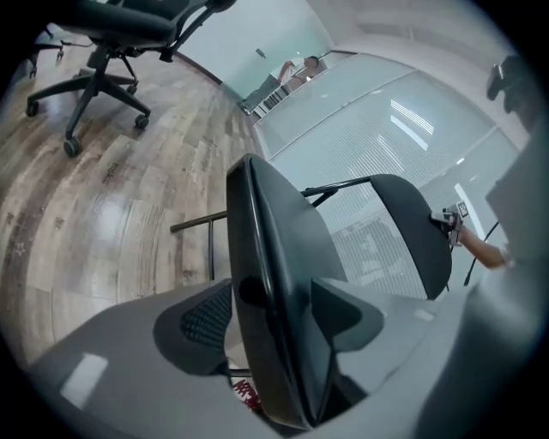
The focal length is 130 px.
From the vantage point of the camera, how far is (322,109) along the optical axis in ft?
3.831

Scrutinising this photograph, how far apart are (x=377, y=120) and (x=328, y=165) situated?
62.9 cm

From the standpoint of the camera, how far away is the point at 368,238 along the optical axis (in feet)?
2.399

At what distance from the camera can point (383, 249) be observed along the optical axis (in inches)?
26.00

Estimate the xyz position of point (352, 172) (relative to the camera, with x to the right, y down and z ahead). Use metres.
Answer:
(0.625, -0.359, 0.889)

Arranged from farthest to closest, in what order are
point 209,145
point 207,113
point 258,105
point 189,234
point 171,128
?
point 258,105, point 207,113, point 209,145, point 171,128, point 189,234

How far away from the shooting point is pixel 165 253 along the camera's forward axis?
0.349 metres

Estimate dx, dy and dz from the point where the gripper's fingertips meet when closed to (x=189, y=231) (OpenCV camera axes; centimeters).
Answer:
(-32.8, -0.5, 34.5)

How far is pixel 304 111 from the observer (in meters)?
1.333

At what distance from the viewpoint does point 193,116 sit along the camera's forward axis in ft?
2.508

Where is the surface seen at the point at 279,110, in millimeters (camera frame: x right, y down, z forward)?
(114, -1676, 1660)

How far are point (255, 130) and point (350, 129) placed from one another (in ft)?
4.885

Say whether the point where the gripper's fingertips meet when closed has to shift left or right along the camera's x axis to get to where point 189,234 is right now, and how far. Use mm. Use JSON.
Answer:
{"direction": "left", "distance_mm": 325}

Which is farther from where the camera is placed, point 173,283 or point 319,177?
point 319,177

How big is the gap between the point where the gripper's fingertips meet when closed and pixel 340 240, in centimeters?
91.8

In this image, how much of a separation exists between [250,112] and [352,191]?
8.908 ft

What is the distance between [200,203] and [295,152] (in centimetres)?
113.9

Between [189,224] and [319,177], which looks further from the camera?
[319,177]

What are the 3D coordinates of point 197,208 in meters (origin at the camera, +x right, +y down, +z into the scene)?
(-0.326, -0.044, 0.528)

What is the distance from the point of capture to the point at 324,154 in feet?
3.519

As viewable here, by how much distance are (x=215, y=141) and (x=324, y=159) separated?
92.4 cm

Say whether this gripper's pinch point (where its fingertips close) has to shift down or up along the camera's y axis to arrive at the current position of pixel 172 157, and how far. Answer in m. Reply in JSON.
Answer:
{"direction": "up", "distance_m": 0.354}

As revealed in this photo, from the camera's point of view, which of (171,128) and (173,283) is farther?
(171,128)

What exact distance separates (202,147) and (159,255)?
0.689 meters

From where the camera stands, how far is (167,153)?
49.1cm

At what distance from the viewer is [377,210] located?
72.0cm

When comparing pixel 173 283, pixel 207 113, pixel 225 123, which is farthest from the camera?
pixel 225 123
